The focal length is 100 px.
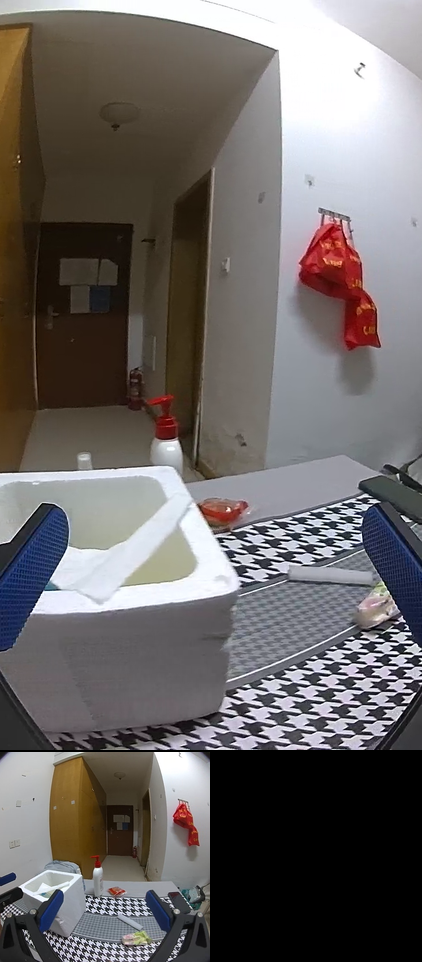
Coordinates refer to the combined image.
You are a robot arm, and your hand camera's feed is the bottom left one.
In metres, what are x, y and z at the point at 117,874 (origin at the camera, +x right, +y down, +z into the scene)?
(0.308, 0.430, 2.398)

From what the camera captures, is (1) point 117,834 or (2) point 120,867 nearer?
(2) point 120,867

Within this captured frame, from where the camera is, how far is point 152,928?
0.25m

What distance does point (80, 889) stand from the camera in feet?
1.06

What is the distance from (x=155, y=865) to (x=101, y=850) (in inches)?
73.89

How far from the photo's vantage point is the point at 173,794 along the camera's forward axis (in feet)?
3.03

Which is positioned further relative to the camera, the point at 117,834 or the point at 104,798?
the point at 117,834

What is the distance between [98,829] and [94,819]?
0.40 meters

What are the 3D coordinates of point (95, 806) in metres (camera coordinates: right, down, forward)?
(-0.229, -1.232, 2.167)

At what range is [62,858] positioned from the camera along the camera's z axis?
1.61 meters

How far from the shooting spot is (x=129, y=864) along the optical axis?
301.5 cm

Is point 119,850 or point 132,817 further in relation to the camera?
point 119,850

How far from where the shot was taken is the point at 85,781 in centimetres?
142.2

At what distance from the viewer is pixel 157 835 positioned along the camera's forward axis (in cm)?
149.5

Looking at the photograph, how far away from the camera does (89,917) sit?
32.4cm

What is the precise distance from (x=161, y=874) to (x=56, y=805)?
2.01 meters

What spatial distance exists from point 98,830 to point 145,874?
164.9 cm
